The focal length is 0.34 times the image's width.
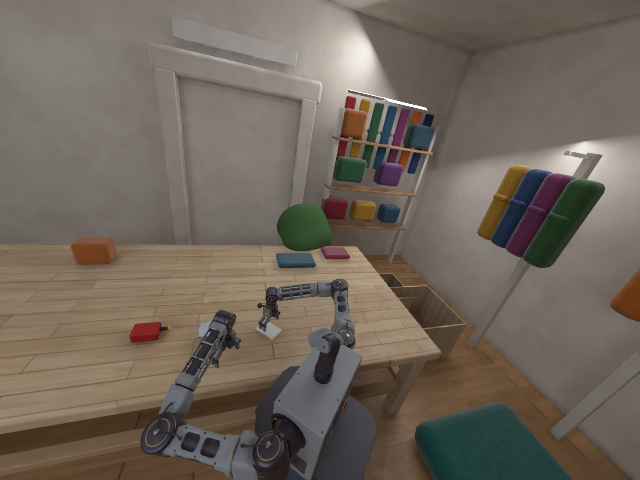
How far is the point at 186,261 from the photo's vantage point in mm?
2042

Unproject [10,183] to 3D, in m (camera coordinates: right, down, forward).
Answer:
(-3.266, -0.596, 2.546)

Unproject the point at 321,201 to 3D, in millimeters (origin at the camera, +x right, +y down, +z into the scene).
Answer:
(22, -577, 3617)

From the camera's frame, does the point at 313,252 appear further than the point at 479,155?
No

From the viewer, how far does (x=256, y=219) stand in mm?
3474

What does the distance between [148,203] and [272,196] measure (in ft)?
4.988

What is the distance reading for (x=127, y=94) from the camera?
2.464 metres

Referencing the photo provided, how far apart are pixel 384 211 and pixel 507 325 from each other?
1997 mm

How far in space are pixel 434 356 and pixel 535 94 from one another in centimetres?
285.7

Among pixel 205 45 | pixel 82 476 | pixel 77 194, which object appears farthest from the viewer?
pixel 77 194

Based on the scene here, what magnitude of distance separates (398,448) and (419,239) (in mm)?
2983

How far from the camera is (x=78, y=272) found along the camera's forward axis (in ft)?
5.651

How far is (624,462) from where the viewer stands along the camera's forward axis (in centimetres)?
188.4

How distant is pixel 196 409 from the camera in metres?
1.780

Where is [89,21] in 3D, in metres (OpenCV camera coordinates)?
(-2.068, -1.960, 2.164)

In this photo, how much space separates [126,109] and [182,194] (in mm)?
974

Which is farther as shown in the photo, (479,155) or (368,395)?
(479,155)

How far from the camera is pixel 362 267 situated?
7.968 feet

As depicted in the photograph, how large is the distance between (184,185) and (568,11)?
397.9 cm

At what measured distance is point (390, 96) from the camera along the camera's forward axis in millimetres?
3171

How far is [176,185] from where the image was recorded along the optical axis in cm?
287.5

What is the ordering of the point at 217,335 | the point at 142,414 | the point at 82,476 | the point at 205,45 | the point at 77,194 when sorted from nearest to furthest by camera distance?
the point at 217,335
the point at 82,476
the point at 142,414
the point at 205,45
the point at 77,194

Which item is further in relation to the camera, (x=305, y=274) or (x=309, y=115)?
(x=309, y=115)
